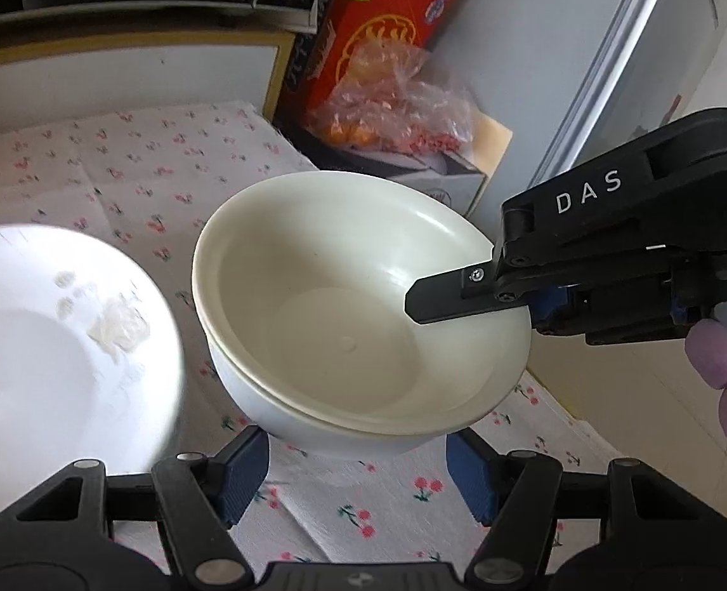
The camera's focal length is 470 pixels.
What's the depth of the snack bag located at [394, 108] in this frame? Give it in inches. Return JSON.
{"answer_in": 25.9}
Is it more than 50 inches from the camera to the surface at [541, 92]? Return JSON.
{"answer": false}
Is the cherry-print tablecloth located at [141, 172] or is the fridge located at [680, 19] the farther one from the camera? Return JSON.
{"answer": "fridge"}
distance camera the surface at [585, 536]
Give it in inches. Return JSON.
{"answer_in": 8.2}
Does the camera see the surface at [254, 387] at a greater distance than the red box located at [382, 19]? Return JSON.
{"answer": false}
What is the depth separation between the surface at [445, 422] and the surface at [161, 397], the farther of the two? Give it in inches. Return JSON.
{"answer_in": 1.9}
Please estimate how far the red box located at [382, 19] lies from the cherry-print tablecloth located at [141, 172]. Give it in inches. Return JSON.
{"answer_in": 18.9}
